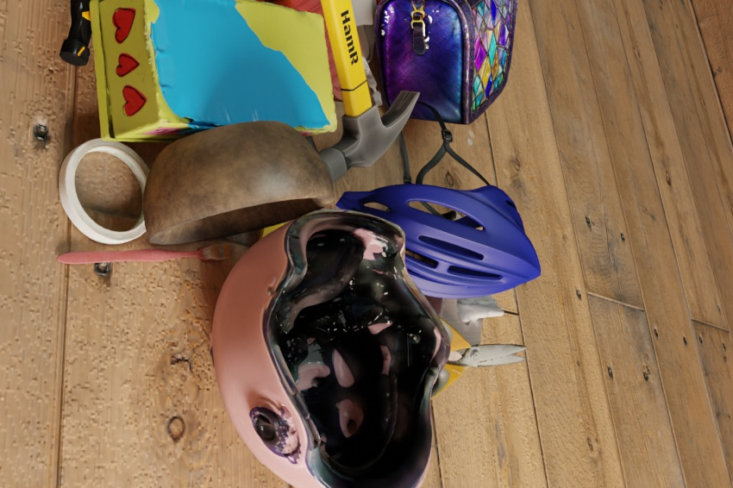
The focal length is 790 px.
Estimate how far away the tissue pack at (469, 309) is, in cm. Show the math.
Opposite edges: (447, 209), (479, 344)
True size parallel to the image plane ≈ 17.5 cm
Size in the image = √((479 − 447)² + (344 − 209)²) = 139 px
Distance from the camera = focal length × true size ÷ size in the image = 790 × 17.5 ÷ 139 = 99.5 cm
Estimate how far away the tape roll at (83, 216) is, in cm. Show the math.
Opposite edges: (102, 139), (102, 243)
True size parallel to the image plane ≈ 9.0 cm
Size in the image = 243 − 139 = 104 px
Distance from the camera = focal length × true size ÷ size in the image = 790 × 9.0 ÷ 104 = 68.4 cm
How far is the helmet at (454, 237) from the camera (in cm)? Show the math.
Opposite edges: (337, 203), (539, 275)
True size parallel to the image plane ≈ 24.8 cm
Size in the image = √((539 − 337)² + (275 − 203)²) = 214 px
Distance from the camera = focal length × true size ÷ size in the image = 790 × 24.8 ÷ 214 = 91.6 cm
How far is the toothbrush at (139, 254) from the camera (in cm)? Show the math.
Opposite edges: (58, 257), (241, 251)
True size parallel to the image plane ≈ 16.1 cm
Size in the image = √((241 − 58)² + (257 − 251)²) = 183 px
Distance from the camera = focal length × true size ÷ size in the image = 790 × 16.1 ÷ 183 = 69.5 cm
